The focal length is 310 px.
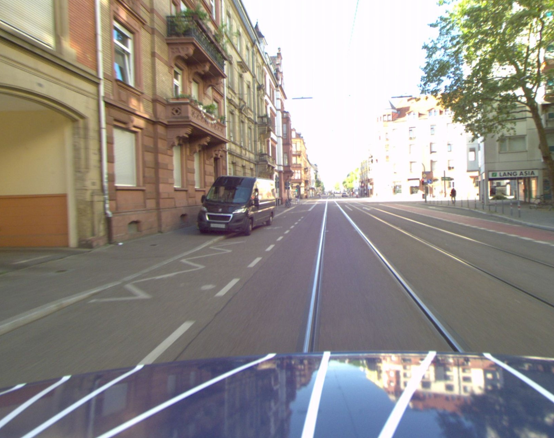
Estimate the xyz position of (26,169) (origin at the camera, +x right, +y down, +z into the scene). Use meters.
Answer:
(-7.17, -1.53, 10.45)

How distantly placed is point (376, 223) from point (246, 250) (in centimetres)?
764

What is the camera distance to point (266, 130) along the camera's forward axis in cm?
3123

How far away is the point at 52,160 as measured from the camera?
33.7 feet

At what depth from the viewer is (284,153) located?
45.5 metres

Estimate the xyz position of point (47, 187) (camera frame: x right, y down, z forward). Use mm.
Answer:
(-6577, -986, 10409)

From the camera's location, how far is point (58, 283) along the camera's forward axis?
737 cm

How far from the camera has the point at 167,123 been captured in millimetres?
13519

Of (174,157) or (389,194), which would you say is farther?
(389,194)

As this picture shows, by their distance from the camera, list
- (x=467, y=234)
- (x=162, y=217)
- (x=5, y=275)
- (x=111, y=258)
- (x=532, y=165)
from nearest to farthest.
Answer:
(x=5, y=275)
(x=111, y=258)
(x=467, y=234)
(x=162, y=217)
(x=532, y=165)

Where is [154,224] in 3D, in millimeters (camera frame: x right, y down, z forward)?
(-4621, 139, 13318)

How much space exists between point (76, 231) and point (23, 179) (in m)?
2.30

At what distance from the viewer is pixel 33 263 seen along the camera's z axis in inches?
355

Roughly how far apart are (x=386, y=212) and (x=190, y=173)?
45.3 feet

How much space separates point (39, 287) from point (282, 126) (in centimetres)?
4025

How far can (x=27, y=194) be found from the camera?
34.6 feet

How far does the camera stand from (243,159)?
2583 centimetres

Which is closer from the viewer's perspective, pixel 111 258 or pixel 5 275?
pixel 5 275

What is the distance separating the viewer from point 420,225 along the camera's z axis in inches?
534

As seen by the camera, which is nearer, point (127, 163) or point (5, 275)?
point (5, 275)

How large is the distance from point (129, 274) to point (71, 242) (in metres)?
3.57

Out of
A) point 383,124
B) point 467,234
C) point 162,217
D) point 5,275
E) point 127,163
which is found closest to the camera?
point 5,275

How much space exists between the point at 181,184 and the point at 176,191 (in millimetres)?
1256
